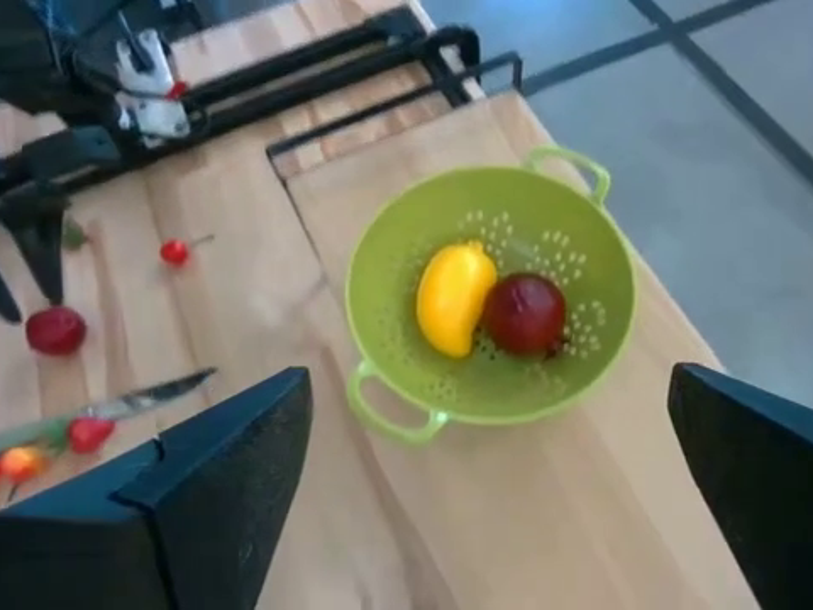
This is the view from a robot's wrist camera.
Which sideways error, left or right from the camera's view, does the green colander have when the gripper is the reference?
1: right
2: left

1

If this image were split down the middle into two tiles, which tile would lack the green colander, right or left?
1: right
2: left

2

